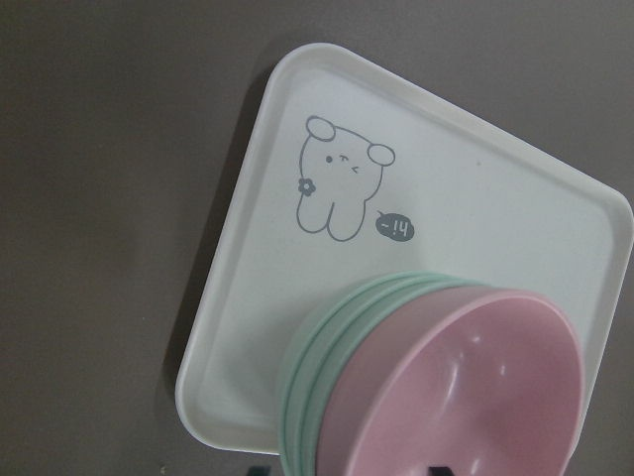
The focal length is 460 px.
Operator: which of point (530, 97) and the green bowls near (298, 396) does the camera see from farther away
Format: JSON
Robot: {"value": "point (530, 97)"}
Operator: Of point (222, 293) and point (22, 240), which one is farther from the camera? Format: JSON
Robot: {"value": "point (222, 293)"}
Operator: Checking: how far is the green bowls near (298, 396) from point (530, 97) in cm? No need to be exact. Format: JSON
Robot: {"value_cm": 25}
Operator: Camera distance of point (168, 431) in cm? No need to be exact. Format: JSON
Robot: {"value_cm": 24}
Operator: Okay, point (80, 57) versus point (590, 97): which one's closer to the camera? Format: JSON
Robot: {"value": "point (80, 57)"}
